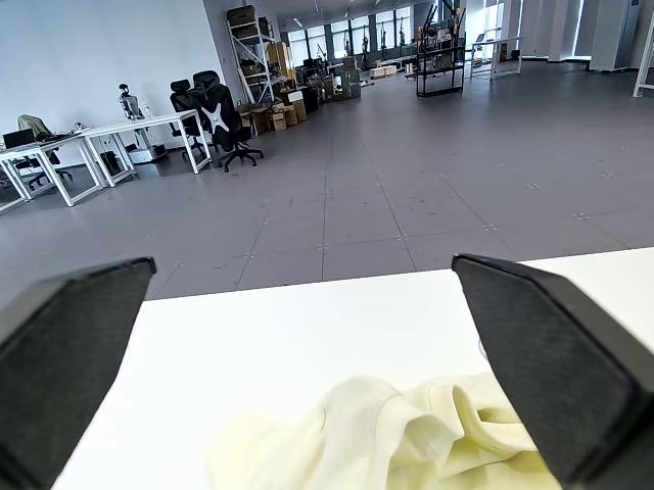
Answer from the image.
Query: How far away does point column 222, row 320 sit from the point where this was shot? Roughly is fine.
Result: 417 mm
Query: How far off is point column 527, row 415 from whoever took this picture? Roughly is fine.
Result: 69 mm
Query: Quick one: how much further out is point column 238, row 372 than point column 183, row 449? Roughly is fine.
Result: 64 mm
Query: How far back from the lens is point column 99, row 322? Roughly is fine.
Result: 76 mm
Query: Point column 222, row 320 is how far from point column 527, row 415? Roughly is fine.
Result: 398 mm
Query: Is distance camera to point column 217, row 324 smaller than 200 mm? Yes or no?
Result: No
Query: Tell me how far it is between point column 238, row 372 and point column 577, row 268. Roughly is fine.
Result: 428 mm
